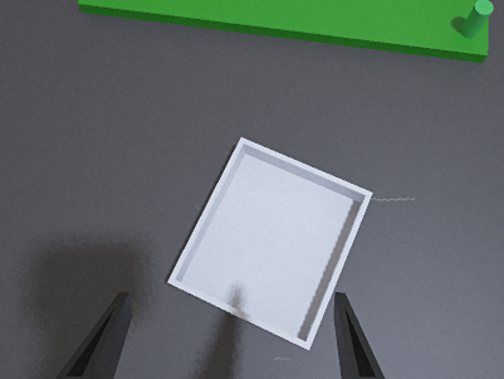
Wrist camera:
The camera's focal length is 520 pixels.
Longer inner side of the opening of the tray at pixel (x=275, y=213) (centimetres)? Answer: 6.6 centimetres.
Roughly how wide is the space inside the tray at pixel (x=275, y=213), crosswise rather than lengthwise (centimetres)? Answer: 5.9 centimetres.
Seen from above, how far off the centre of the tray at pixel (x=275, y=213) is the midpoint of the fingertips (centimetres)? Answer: 3.6 centimetres.
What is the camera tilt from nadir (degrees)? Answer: 17 deg.
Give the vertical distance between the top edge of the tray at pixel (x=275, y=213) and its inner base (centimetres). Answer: 1.3 centimetres.
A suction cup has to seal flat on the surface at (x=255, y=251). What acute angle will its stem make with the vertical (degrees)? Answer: 0 deg.
